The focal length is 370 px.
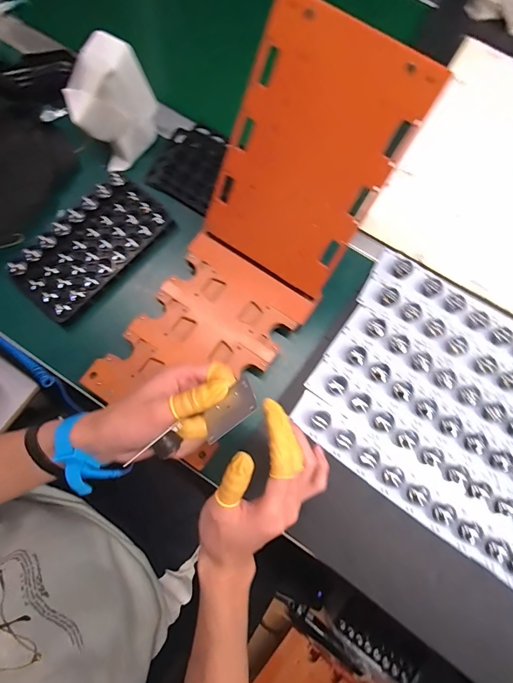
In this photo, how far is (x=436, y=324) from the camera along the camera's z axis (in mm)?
463

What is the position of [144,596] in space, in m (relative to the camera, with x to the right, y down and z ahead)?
(-0.140, 0.320, 0.468)

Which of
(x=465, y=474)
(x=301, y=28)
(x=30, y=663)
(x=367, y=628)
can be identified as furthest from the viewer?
(x=367, y=628)

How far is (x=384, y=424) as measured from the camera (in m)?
0.435

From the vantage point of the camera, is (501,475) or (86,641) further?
(501,475)

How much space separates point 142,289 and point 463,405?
0.427m

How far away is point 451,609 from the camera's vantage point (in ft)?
1.328

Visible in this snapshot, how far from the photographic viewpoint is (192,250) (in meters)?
0.459

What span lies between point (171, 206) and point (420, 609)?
0.560 metres

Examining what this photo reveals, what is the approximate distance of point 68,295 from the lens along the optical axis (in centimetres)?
45.6

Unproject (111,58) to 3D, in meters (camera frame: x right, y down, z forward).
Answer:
(-0.160, -0.313, 0.412)

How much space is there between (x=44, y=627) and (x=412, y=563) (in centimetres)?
35.8

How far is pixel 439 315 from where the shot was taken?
476mm

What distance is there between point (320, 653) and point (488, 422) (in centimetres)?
70.8

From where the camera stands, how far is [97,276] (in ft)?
1.522

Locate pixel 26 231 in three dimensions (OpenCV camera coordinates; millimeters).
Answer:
(-302, -144, 489)

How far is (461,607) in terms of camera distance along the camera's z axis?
0.405 metres

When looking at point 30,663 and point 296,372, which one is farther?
point 296,372

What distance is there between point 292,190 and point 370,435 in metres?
0.290

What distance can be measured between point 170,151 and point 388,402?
44.3 cm

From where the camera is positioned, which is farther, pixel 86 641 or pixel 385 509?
pixel 385 509

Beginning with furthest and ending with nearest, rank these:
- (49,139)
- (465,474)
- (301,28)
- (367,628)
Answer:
(367,628)
(49,139)
(465,474)
(301,28)

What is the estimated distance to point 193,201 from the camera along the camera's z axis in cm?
50.0
